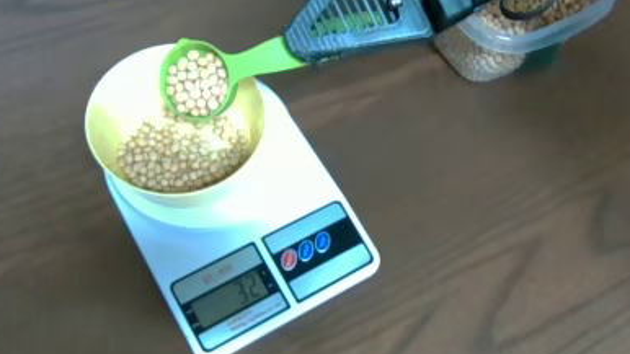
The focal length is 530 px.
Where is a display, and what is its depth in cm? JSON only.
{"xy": [239, 292], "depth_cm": 37.5}
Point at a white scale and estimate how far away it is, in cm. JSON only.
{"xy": [257, 255], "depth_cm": 38.3}
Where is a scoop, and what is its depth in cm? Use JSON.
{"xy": [268, 57], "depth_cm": 30.2}
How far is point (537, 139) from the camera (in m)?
0.474
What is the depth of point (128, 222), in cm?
38.2
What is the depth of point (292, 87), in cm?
46.8
